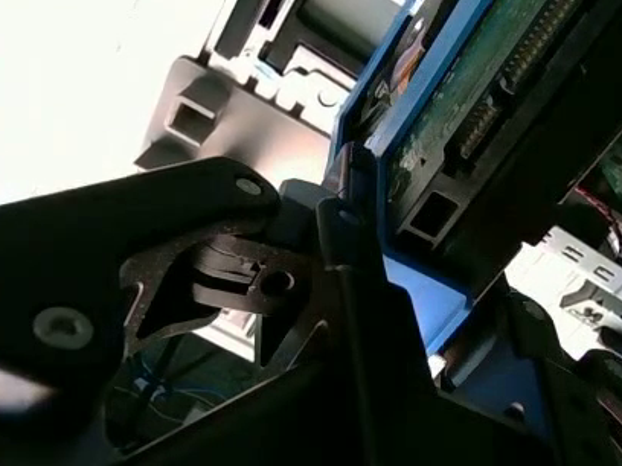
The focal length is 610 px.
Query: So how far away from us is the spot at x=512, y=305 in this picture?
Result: approx. 4.9 inches
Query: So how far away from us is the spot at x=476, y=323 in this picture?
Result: approx. 5.2 inches
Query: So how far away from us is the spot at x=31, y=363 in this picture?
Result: approx. 2.7 inches
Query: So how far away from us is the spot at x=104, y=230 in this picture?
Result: approx. 3.5 inches
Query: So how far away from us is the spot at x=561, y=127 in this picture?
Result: approx. 4.3 inches
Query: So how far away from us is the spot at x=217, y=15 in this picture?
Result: approx. 17.6 inches
